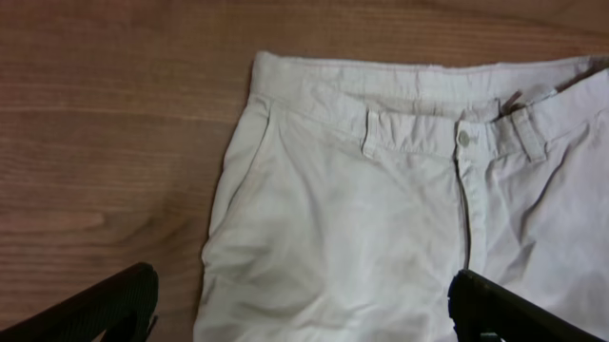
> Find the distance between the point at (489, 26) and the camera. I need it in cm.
36.4
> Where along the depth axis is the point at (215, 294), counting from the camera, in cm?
26.3
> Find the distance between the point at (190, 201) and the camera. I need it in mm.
273
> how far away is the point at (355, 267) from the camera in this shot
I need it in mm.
291
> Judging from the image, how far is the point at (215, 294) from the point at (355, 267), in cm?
12.8
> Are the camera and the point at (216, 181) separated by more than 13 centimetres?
yes
